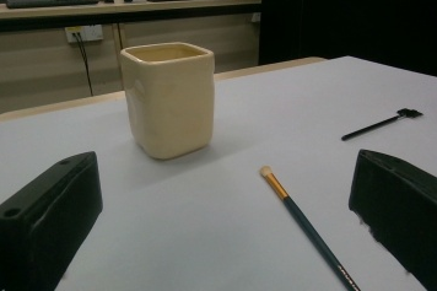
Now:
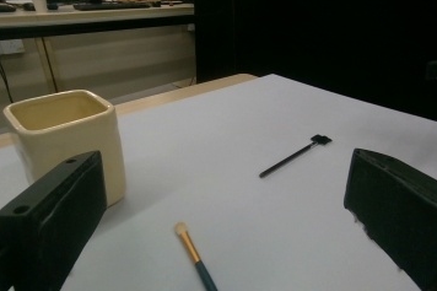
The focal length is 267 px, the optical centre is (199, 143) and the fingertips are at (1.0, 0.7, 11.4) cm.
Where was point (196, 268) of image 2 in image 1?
[284, 202]
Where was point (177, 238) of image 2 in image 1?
[263, 179]
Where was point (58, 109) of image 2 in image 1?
[164, 54]
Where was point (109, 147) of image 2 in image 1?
[205, 91]
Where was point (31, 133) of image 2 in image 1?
[148, 63]
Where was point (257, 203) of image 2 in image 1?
[341, 160]
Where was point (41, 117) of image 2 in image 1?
[153, 56]
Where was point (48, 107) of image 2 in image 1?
[155, 53]
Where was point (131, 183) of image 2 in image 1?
[214, 135]
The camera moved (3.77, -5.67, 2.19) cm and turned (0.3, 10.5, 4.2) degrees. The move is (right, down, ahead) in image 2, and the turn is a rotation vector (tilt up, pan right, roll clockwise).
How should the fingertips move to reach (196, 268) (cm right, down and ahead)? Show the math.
Match in image 1: (284, 202)
Lens distortion: small
With the camera's turn undone = (284, 202) rotated by (-0.3, -10.5, -4.2) degrees = (237, 197)
Disparity in y = 197 − 268 = -71 px
Pixels from centre = 197 − 143 = 54 px
Depth = (focal length × move down − pixels from centre × move ahead) ÷ disparity = (267 × (-5.67) − 54 × 2.19) ÷ (-71) = (-1513.89 − 118.26) ÷ (-71) = -1632.15 ÷ (-71) = 23.0 cm
Right of the camera = (x − centre x) × depth ÷ focal length = (196 − 199) × 23.0 ÷ 267 = -0.3 cm
Down from the camera = (y − centre y) × depth ÷ focal length = (268 − 143) × 23.0 ÷ 267 = 10.8 cm
From the fingertips = (right, down, depth) − fingertips = (-0.3, 10.8, 23.0) − (1.0, 0.7, 11.4) = (-1.3, 10.1, 11.6) cm
Between the fingers? no
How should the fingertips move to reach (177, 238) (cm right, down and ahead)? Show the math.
Match in image 1: (263, 179)
Lens distortion: small
With the camera's turn undone = (263, 179) rotated by (-0.3, -10.5, -4.2) degrees = (215, 177)
Disparity in y = 177 − 238 = -61 px
Pixels from centre = 177 − 143 = 34 px
Depth = (focal length × move down − pixels from centre × move ahead) ÷ disparity = (267 × (-5.67) − 34 × 2.19) ÷ (-61) = (-1513.89 − 74.46) ÷ (-61) = -1588.35 ÷ (-61) = 26.0 cm
Right of the camera = (x − centre x) × depth ÷ focal length = (177 − 199) × 26.0 ÷ 267 = -2.1 cm
Down from the camera = (y − centre y) × depth ÷ focal length = (238 − 143) × 26.0 ÷ 267 = 9.3 cm
From the fingertips = (right, down, depth) − fingertips = (-2.1, 9.3, 26.0) − (1.0, 0.7, 11.4) = (-3.1, 8.6, 14.6) cm
Between the fingers? no
